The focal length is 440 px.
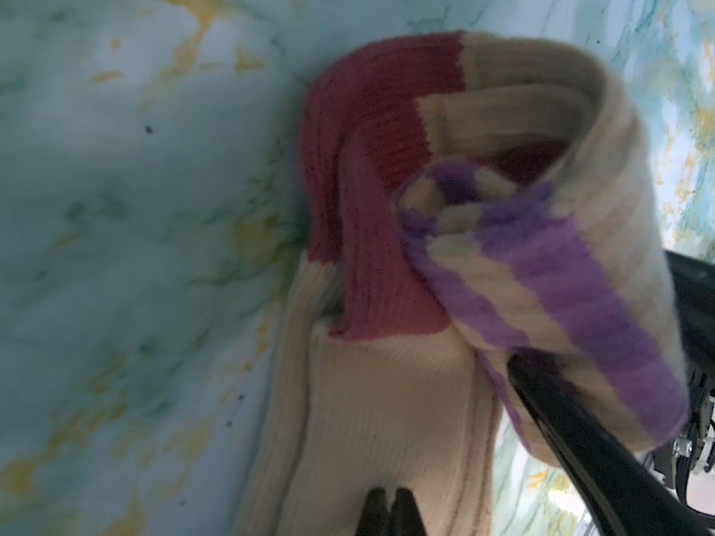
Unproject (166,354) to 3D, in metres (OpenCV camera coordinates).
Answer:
(-0.031, 0.013, 0.076)

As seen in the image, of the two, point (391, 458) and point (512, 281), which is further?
point (391, 458)

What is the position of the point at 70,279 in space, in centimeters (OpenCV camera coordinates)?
(-4.1, 0.1, 6.6)

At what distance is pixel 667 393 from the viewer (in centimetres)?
8.8

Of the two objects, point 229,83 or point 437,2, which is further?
point 437,2

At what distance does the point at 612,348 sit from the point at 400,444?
50 millimetres

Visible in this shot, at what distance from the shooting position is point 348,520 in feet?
0.31

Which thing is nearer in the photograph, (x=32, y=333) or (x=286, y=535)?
(x=32, y=333)

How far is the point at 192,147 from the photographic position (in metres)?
0.07

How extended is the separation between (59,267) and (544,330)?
82 millimetres

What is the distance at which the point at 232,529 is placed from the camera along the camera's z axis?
87mm

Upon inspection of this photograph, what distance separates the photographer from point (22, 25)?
59 mm

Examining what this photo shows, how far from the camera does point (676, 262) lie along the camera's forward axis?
0.09m

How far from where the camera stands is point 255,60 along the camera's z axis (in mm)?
79

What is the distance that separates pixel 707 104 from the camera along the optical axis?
253 millimetres

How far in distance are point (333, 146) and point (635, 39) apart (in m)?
0.17

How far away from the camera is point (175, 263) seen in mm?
75

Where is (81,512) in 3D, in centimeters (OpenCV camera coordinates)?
(-4.2, 3.5, 7.1)

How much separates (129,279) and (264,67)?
4.1 centimetres

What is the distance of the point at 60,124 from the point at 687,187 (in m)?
0.30

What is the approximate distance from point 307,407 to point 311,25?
0.233 feet
